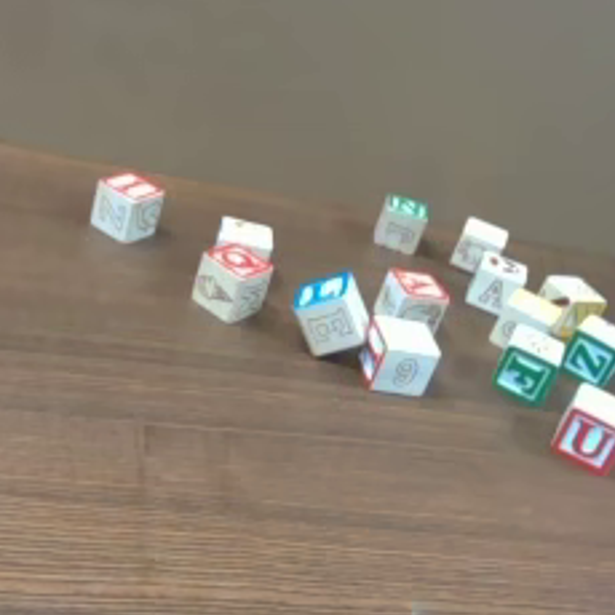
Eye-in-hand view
Q1. Is the pale wooden letter cube near x=397, y=356 more than 0.64 inches in width?
A1. yes

Q2. What gripper opening do I need for the ringed cube near x=231, y=282, in inches?
A2. 1.4

Q3. camera to the ringed cube near x=231, y=282 distance pls
Report lengths in inches.
A3. 18.5

